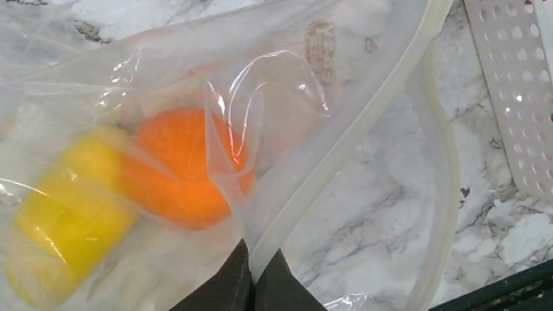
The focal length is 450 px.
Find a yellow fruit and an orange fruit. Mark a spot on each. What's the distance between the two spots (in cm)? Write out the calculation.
Yellow fruit: at (72, 217), depth ≈ 27.3 cm
Orange fruit: at (166, 177), depth ≈ 26.0 cm
Difference across the image ≈ 6.5 cm
Depth difference = 27.3 − 26.0 = 1.3 cm
Straight-line distance = √(difference across the image² + depth difference²) = √(6.5² + 1.3²) = 6.6 cm
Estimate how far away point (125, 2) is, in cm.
29.3
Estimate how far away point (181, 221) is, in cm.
27.1
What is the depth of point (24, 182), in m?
0.293
